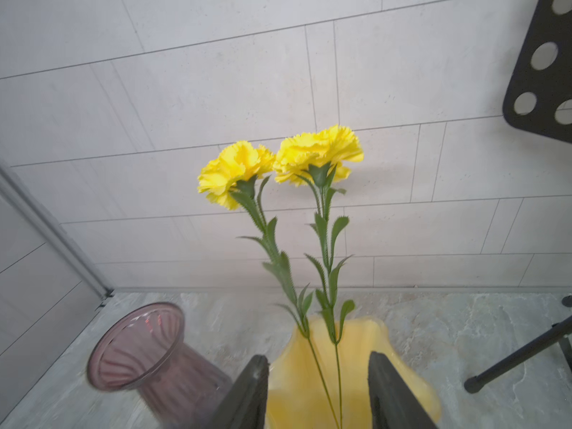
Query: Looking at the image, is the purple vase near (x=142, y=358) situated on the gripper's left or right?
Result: Left
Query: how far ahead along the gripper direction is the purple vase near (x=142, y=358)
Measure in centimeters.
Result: 12.9 cm
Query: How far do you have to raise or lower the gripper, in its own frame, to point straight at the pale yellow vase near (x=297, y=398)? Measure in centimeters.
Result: Down 15.0 cm
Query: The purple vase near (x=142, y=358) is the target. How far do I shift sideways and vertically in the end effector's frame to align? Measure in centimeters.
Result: Left 21.8 cm, down 18.2 cm
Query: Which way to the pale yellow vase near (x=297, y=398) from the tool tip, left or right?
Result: Left
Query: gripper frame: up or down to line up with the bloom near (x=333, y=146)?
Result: Up
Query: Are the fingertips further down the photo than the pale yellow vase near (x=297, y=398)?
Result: No
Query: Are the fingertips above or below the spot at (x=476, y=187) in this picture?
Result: Below
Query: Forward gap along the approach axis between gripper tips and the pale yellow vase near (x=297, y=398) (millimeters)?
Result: 70 mm
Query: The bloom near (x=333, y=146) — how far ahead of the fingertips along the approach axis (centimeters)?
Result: 12.2 cm
